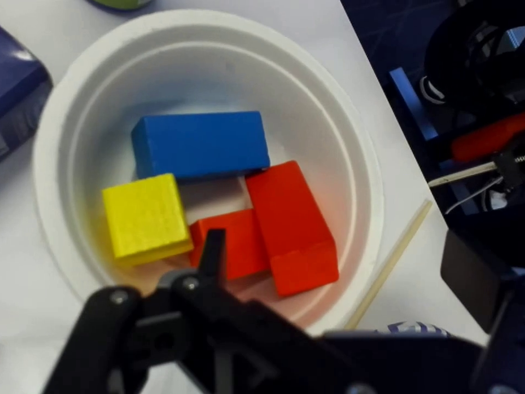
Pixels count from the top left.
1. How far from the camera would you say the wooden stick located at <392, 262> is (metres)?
Approximately 0.271 m.
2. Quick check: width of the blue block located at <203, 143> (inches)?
1.2 in
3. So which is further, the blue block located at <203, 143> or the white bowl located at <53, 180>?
The farther one is the blue block.
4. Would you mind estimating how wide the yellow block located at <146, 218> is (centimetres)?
Just about 3.1 cm.
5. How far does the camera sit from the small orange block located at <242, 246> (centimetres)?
It's 18.4 cm away.
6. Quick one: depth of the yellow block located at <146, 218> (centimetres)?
The depth is 16.4 cm.
